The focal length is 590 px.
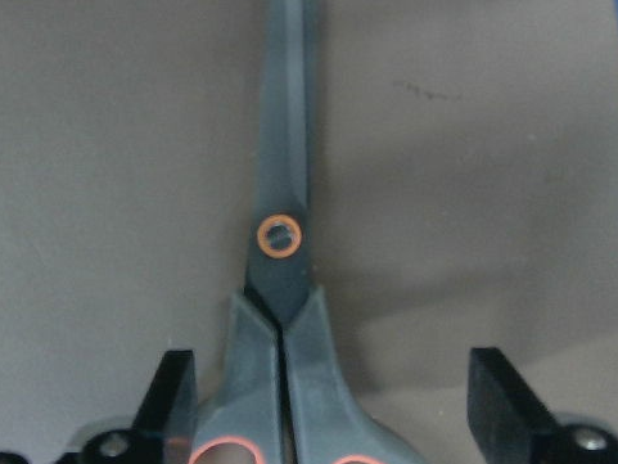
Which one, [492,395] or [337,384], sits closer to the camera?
[492,395]

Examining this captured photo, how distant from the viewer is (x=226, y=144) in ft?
0.485

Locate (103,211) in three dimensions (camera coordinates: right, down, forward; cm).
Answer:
(-5.3, -0.5, 15.1)

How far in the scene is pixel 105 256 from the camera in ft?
0.503

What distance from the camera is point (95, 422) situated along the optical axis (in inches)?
6.41

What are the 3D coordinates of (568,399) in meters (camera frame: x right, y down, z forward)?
(0.072, 0.046, 0.169)

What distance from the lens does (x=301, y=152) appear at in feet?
0.484

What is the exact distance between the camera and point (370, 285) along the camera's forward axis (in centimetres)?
15.9

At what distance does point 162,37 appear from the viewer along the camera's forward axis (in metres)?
0.141

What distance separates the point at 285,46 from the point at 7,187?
7.9 centimetres

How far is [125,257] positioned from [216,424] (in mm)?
50

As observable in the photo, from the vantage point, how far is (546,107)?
0.149m

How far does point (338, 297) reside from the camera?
15.9 cm

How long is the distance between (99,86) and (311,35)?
0.054 meters

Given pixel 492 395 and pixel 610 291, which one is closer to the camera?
pixel 492 395

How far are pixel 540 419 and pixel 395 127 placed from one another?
0.073m

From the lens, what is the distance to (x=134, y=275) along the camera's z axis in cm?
15.5

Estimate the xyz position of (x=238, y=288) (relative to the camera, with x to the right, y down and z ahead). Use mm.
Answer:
(-19, 15, 157)
